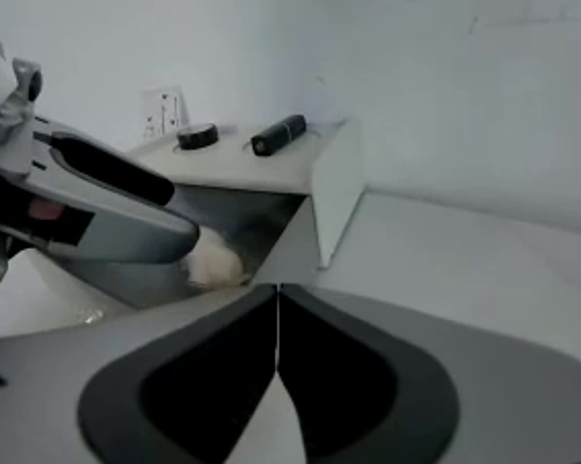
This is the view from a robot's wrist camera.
Work out how far pixel (x=280, y=31) is from the camera's viewpoint.
Answer: Its depth is about 276 mm.
In the actual world, pixel (x=321, y=52) is how far from pixel (x=343, y=159)?
Answer: Somewhere around 118 mm.
Which sits further from the lens, pixel (x=512, y=210) or pixel (x=304, y=257)?
Answer: My answer is pixel (x=512, y=210).
Estimate the true distance between pixel (x=161, y=228) and pixel (x=122, y=116).
Answer: Looks like 428 mm.
